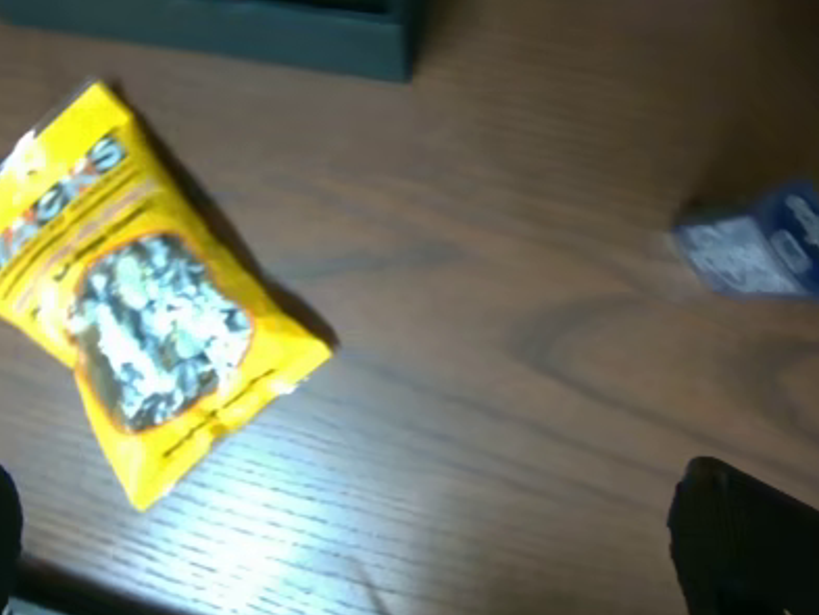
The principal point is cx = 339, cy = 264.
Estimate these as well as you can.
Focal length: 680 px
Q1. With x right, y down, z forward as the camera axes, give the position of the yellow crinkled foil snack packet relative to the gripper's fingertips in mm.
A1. -113, -41, 201

